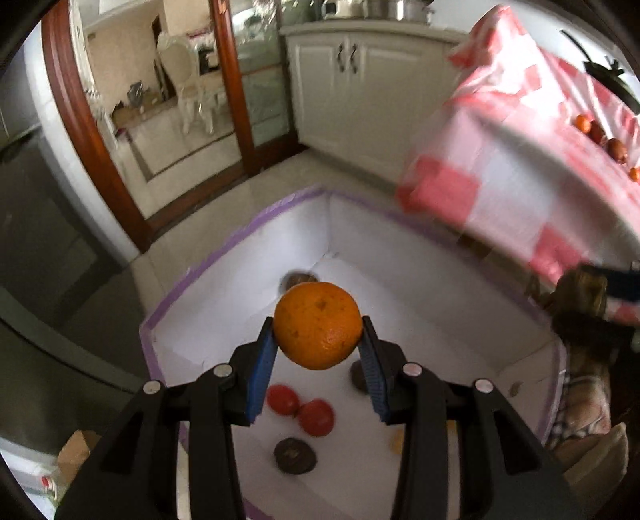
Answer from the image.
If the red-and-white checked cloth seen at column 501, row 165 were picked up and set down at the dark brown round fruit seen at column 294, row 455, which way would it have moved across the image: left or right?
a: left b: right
a
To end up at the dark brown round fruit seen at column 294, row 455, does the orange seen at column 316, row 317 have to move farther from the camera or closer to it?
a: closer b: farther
b
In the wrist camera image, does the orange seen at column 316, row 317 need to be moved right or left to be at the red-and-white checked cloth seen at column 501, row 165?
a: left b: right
b
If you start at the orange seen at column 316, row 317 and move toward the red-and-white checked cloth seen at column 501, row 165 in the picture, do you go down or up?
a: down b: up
b
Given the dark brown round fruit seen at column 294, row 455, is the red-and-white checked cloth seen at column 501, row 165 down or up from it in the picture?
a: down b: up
b
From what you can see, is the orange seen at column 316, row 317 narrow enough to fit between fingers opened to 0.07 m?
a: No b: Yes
b
